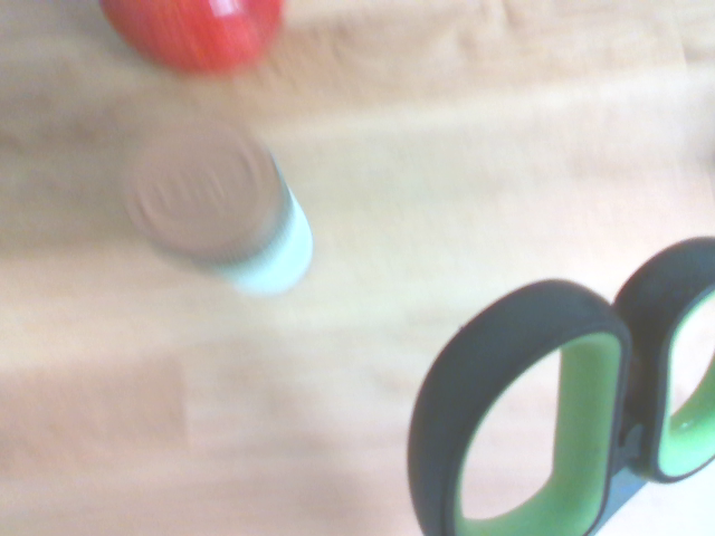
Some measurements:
[request] How far off is point x=30, y=155 from whoever took this picture (meters)?
[reply] 0.322
[request] Point x=29, y=87 is how far from the camera (meters)?
[reply] 0.326
[request] Check: point x=78, y=373 nearer than 0.1 m to camera? Reply YES or NO.
[reply] NO
[request] Depth to point x=526, y=94, please. In meters, please.
[reply] 0.320
[request] distance camera point x=362, y=47
In meters, please.
[reply] 0.325
[request] Find the depth of point x=635, y=162. In meters, please.
[reply] 0.314
[request] How far are point x=532, y=476 and point x=526, y=94 from each other (meters)?
[reply] 0.174
[request] Checking: how far is point x=532, y=476 from my camera right now (meters)?
[reply] 0.296
